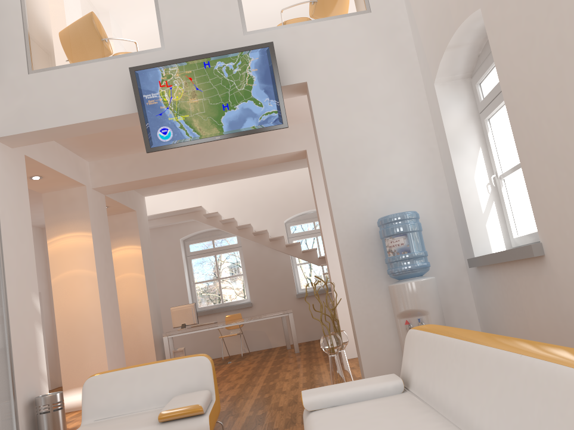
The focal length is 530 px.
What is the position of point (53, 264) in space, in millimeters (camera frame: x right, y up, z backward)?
(-3213, -684, -7303)

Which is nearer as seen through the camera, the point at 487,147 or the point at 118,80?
the point at 487,147

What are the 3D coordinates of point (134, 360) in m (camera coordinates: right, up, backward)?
(-2.66, -2.53, -9.26)

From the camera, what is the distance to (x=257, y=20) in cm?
536

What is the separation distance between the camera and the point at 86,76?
17.4 feet

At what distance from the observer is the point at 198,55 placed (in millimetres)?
5002

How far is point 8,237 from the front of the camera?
17.1 feet

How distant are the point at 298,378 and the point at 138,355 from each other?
409cm

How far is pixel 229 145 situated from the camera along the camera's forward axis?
7.68 meters

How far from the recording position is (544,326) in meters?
3.47

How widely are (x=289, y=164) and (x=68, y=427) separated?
19.1 ft

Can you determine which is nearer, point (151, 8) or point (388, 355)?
point (388, 355)

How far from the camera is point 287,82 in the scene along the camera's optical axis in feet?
17.1

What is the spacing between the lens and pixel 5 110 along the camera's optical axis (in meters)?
5.28

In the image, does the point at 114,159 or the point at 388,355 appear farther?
the point at 114,159

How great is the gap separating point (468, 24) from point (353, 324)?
2.78 meters

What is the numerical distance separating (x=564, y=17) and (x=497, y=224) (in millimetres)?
2331

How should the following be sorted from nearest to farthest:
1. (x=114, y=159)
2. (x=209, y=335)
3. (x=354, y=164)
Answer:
1. (x=354, y=164)
2. (x=114, y=159)
3. (x=209, y=335)

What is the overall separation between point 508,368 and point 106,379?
2.96 metres

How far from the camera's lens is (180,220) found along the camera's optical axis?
10.9 metres

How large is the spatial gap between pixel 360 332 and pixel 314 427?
2.53 metres

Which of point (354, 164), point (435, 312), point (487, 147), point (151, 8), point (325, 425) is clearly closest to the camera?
point (325, 425)

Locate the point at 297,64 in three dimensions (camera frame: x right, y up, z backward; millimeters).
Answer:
(107, 1496, -5247)
